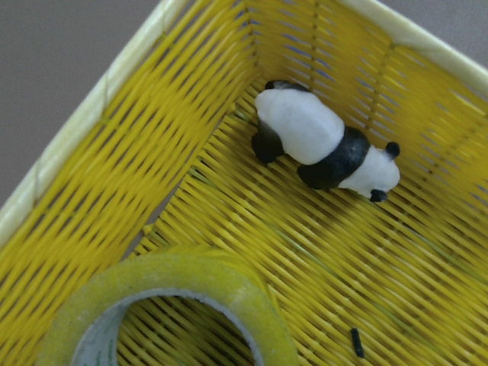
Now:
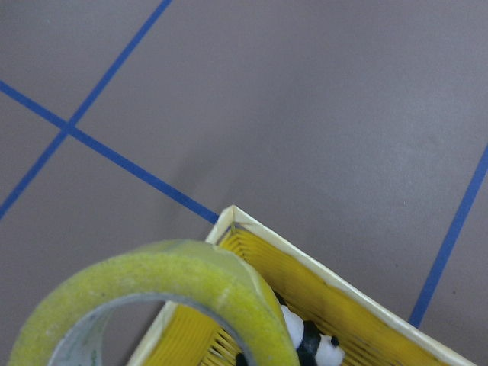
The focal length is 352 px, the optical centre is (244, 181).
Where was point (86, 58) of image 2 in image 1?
out of view
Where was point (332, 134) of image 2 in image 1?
out of view
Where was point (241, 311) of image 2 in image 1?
moved
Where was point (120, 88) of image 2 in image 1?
out of view
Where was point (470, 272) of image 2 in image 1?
out of view
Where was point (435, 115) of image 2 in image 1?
out of view
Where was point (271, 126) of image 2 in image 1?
out of view
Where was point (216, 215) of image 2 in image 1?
out of view
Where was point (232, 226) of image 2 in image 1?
out of view
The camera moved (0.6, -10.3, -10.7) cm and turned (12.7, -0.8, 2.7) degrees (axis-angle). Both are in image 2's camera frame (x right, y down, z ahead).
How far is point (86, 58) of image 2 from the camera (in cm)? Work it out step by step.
Same point in image 1: out of view, so can't triangulate
Depth ~ 41.3 cm
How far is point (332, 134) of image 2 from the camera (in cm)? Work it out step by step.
Same point in image 1: out of view, so can't triangulate
Depth ~ 37.1 cm
